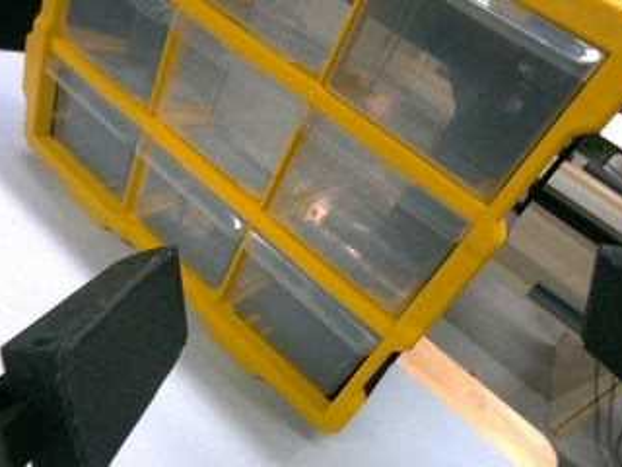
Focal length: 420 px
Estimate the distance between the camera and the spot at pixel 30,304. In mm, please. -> 304
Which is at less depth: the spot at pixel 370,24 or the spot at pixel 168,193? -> spot at pixel 370,24
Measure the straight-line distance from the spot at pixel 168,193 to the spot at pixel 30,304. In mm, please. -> 122
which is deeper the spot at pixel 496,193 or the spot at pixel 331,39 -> spot at pixel 331,39
